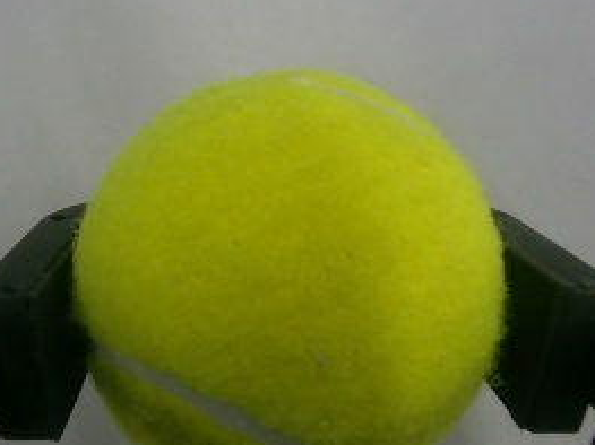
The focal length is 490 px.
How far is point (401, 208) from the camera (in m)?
0.068
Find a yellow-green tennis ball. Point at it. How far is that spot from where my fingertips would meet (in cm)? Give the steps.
Where the fingertips would meet: pixel (275, 272), depth ~ 11.2 cm
Yellow-green tennis ball: pixel (288, 272), depth ~ 6.5 cm
Forward = object depth - fingertip depth = 6.5 - 11.2 = -4.7 cm
Right of the fingertips ~ -0.2 cm
Down from the fingertips ~ -0.3 cm
Distance = sqrt(forward**2 + right**2 + down**2) = sqrt((-4.7)**2 + (-0.2)**2 + (-0.3)**2) = 4.7 cm
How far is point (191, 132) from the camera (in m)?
0.072
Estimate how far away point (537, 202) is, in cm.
12.0
